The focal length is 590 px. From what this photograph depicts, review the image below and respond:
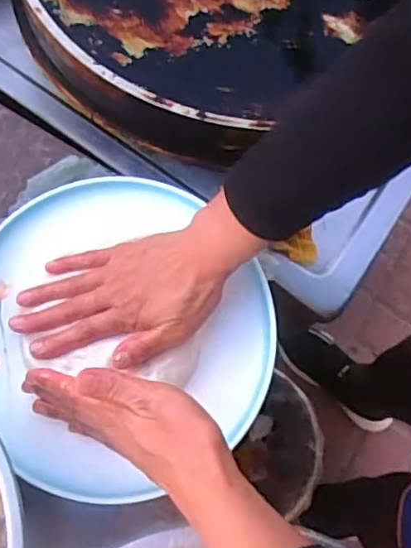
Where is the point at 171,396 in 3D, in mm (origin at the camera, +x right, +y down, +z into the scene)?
(-22, 75, 386)

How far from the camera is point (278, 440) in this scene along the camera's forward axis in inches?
38.94

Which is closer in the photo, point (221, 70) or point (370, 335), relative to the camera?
point (221, 70)

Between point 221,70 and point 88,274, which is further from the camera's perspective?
point 221,70

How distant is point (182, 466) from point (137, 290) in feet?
0.502

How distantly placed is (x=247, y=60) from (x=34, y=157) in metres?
0.251

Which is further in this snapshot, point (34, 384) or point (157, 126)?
point (157, 126)

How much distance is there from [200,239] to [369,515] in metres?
0.811

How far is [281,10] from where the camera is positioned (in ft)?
2.149

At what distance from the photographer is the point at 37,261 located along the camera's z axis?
0.511 meters

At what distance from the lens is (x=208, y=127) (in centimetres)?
54.5

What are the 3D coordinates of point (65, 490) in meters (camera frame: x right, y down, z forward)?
(-0.102, 0.153, 0.447)

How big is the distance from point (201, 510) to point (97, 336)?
169mm

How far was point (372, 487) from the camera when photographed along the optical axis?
1129 millimetres

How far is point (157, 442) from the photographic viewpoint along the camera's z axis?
0.377 metres

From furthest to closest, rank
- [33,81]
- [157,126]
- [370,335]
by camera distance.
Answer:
1. [370,335]
2. [33,81]
3. [157,126]

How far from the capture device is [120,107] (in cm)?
56.4

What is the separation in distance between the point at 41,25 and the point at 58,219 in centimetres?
20.6

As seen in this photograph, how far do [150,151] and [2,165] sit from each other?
0.155 m

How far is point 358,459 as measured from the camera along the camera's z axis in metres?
1.229

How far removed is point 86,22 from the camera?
61.0 centimetres

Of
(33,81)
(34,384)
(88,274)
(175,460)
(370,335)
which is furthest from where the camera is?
(370,335)

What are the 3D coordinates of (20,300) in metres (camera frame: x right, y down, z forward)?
(-0.156, 0.022, 0.493)
